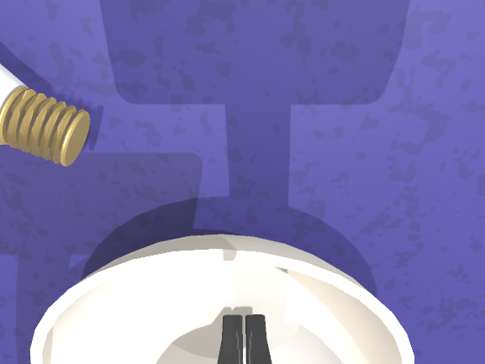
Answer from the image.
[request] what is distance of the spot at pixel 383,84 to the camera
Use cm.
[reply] About 8.5 cm.
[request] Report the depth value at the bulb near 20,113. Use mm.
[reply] About 72 mm.
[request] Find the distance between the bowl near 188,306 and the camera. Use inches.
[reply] About 4.7 in.
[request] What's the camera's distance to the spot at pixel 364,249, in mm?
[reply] About 112 mm.
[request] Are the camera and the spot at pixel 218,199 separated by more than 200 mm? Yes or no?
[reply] No.
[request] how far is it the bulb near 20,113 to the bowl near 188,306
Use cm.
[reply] About 7.9 cm.
